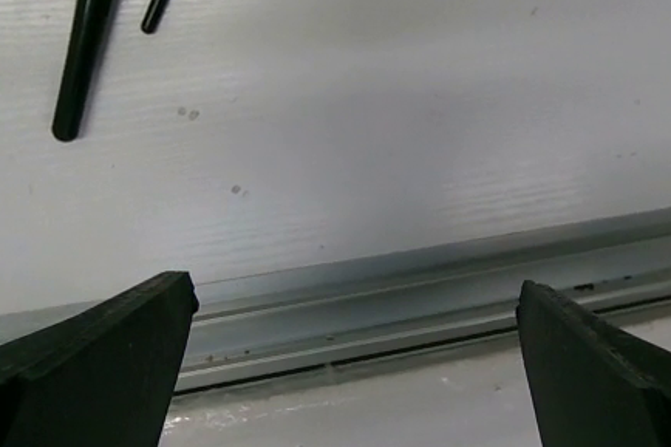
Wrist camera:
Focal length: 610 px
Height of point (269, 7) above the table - 0.0 inches
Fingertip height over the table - 5.7 inches
